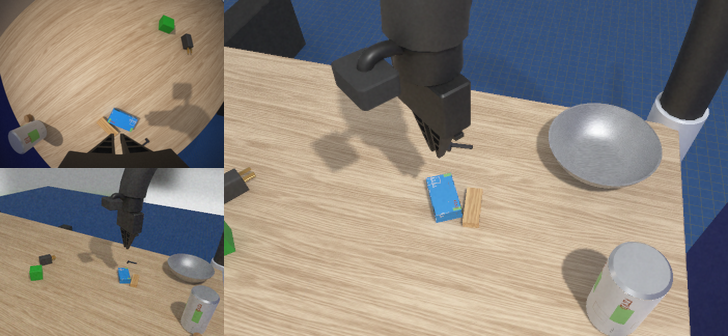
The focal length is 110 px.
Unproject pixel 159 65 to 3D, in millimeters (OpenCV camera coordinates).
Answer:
(139, -55, 285)

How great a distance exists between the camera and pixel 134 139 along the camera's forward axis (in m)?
0.279

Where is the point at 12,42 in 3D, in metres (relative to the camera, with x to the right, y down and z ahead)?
(-0.418, -0.176, 0.284)

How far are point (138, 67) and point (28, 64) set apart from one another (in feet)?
1.170

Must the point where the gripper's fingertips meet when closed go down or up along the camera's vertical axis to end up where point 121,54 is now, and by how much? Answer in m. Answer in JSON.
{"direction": "up", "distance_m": 0.154}

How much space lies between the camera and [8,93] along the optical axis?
279 mm

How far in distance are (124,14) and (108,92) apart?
0.818 ft

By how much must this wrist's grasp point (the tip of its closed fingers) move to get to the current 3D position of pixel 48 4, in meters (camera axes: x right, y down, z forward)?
(-0.259, -0.388, 0.151)

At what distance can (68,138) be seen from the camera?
10.94 inches

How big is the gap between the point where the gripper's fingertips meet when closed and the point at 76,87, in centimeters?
18.9

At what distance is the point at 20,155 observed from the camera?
0.932 ft

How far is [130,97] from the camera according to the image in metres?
0.282

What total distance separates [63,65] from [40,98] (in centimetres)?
13.0

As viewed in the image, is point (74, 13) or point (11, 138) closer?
point (11, 138)

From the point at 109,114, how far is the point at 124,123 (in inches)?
1.93

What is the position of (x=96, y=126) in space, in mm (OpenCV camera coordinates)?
(-42, 118, 280)

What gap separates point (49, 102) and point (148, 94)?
292 millimetres

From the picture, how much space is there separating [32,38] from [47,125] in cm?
30.7

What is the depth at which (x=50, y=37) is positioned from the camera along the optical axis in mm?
285

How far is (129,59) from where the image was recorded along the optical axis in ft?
0.934

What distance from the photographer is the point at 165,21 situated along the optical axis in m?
0.249

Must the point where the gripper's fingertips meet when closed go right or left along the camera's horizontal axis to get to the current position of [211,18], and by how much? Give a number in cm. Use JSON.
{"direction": "right", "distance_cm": 49.2}

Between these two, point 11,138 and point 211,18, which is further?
point 211,18

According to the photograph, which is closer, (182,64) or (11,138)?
(11,138)

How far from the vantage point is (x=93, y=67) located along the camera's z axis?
283 millimetres
